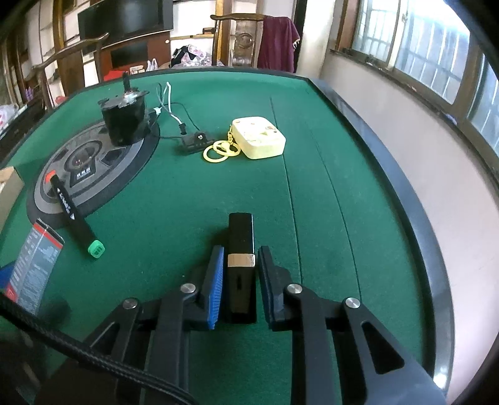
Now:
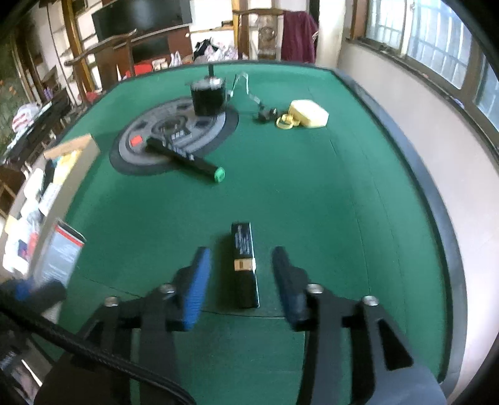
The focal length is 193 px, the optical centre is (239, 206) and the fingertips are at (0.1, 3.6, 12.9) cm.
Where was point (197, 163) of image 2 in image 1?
[76, 225]
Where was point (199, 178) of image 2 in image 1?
[79, 246]
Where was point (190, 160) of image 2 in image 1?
[71, 219]
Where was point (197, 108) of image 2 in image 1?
[111, 133]
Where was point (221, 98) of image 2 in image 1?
[135, 119]
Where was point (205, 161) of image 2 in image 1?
[86, 222]
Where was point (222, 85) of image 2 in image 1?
[135, 101]
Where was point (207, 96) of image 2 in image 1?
[117, 118]
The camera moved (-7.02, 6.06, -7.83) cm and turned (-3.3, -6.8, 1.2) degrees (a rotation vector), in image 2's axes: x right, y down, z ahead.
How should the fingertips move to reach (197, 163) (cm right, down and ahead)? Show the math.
In image 1: (76, 225)
Lens distortion: too large to triangulate
Estimated depth: about 20.7 cm
Right of the camera = (x - centre x) * depth / focal length = (197 - 239) * 20.7 / 193 = -4.5 cm
Down from the camera = (y - centre y) * depth / focal length = (163 - 206) * 20.7 / 193 = -4.6 cm
Offset = (right, down, depth) - fingertips = (-4.5, -4.6, 20.7) - (0.1, 3.6, 12.9) = (-4.6, -8.2, 7.8) cm
Between the fingers? no
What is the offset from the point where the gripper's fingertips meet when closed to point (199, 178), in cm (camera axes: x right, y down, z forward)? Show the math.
In image 1: (79, 246)
Lens distortion: too large to triangulate
Estimated depth: about 21.2 cm
Right of the camera = (x - centre x) * depth / focal length = (199 - 239) * 21.2 / 193 = -4.4 cm
Down from the camera = (y - centre y) * depth / focal length = (178 - 206) * 21.2 / 193 = -3.1 cm
Offset = (right, down, depth) - fingertips = (-4.4, -3.1, 21.2) - (0.1, 3.6, 12.9) = (-4.5, -6.7, 8.3) cm
Between the fingers? no
